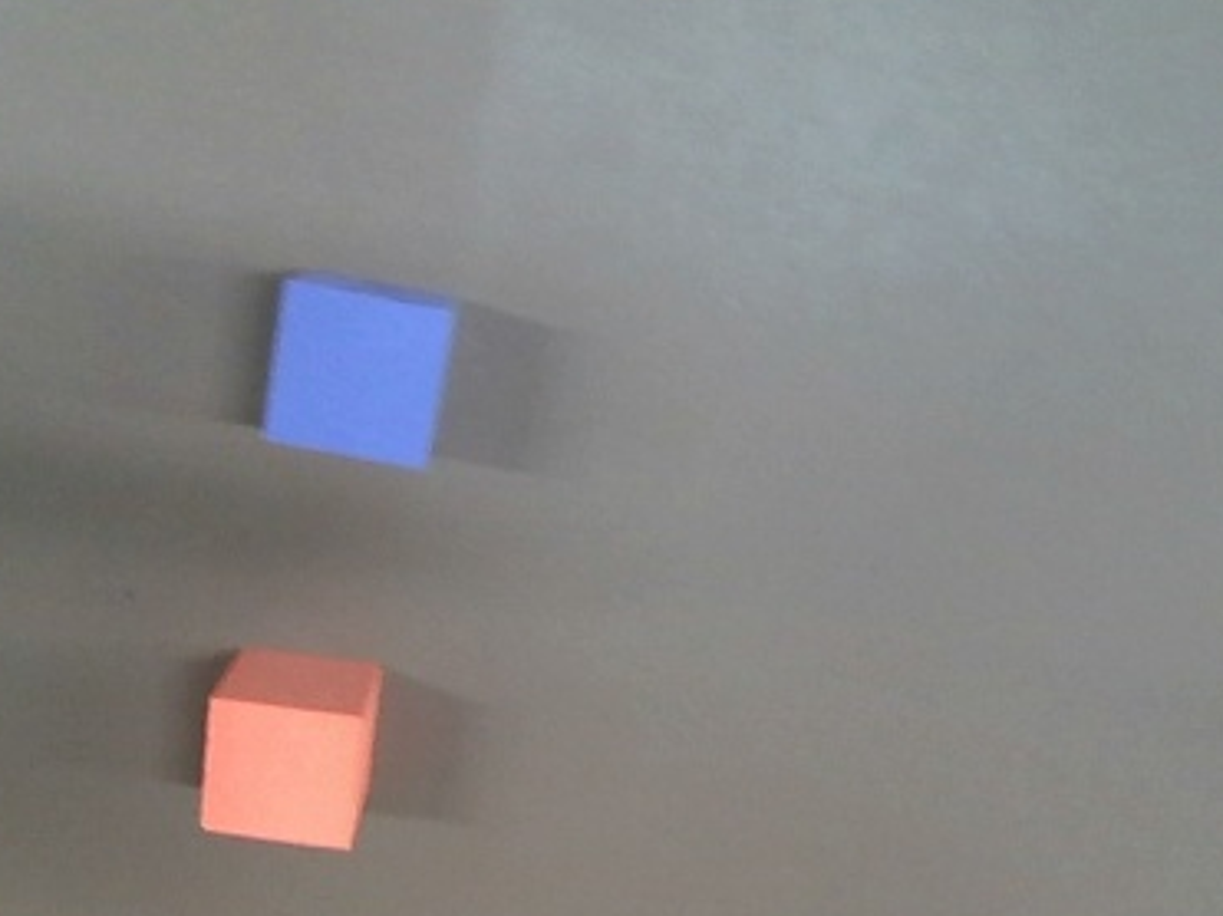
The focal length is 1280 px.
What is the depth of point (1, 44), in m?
0.489
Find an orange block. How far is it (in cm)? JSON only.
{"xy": [291, 716], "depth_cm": 51.3}
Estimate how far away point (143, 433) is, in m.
0.537
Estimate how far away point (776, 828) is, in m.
0.593
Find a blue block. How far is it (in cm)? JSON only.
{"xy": [357, 370], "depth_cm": 46.4}
